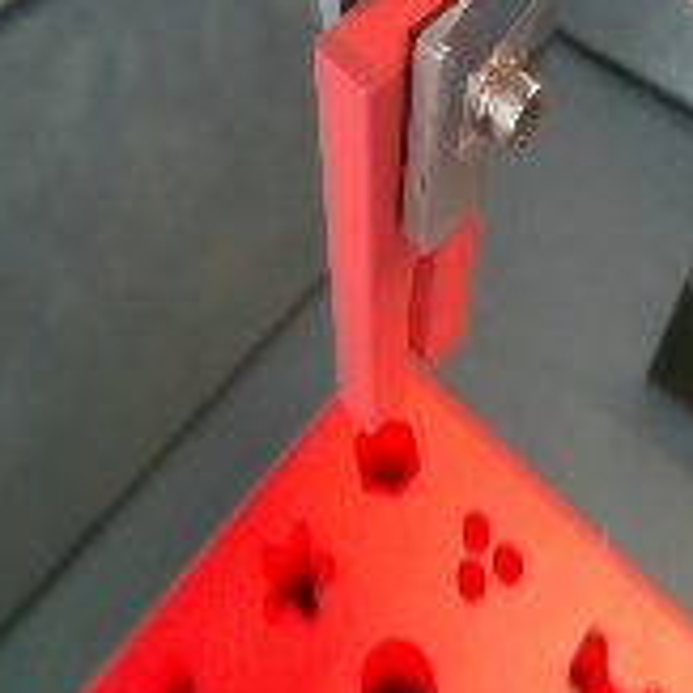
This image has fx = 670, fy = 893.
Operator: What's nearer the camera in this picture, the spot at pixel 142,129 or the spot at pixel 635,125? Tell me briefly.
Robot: That would be the spot at pixel 142,129.
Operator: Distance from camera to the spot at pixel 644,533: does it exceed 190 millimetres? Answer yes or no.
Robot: Yes
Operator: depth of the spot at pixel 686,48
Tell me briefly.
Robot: The spot at pixel 686,48 sits about 572 millimetres away.
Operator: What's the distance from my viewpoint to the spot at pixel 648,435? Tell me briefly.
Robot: Its depth is about 431 millimetres.
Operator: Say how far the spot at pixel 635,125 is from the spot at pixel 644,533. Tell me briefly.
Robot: Just about 299 millimetres.
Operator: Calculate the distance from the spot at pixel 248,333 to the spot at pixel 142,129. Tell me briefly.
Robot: approx 121 millimetres
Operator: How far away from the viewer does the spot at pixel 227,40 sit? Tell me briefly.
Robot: 446 millimetres from the camera.
